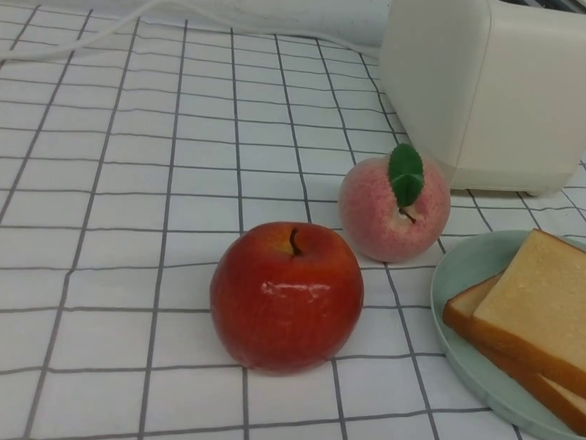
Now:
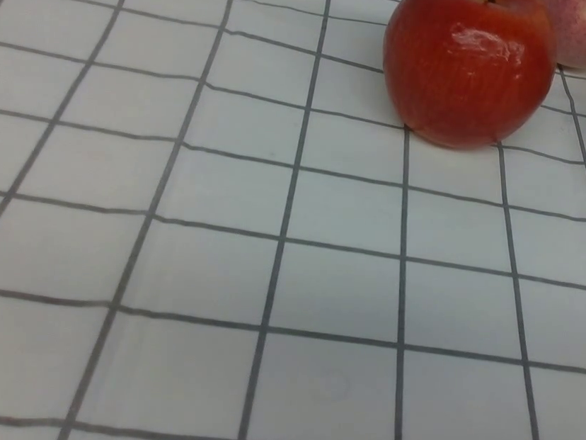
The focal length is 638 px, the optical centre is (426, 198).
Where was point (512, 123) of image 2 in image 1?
[335, 345]
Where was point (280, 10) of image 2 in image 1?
[117, 272]
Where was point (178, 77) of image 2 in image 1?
[20, 370]
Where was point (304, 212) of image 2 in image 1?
out of view
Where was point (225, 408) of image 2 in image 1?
out of view
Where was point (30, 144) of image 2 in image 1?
out of view
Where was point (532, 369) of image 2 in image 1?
out of view
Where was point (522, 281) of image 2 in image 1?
out of view
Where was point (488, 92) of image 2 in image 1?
[302, 334]
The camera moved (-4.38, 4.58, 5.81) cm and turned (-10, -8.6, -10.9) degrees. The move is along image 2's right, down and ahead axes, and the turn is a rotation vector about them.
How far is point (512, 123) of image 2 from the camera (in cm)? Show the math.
In image 1: (335, 345)
Lens distortion: small
Corrected for the turn = (335, 345) rotated by (10, 8.6, 10.9) degrees = (417, 220)
Disparity in y = 220 - 123 = 97 px
Pixels from centre = 220 - 198 = 22 px
Depth = (focal length * move down - pixels from centre * move ahead) / disparity = (638 * 4.58 - 22 * 5.81) / 97 = (2922.04 - 127.82) / 97 = 2794.22 / 97 = 28.8 cm
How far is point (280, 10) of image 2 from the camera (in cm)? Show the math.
In image 1: (117, 272)
Lens distortion: small
Corrected for the turn = (117, 272) rotated by (10, 8.6, 10.9) degrees = (230, 112)
Disparity in y = 112 - 10 = 102 px
Pixels from centre = 112 - 198 = -86 px
Depth = (focal length * move down - pixels from centre * move ahead) / disparity = (638 * 4.58 - (-86) * 5.81) / 102 = (2922.04 - (-499.66)) / 102 = 3421.7 / 102 = 33.5 cm
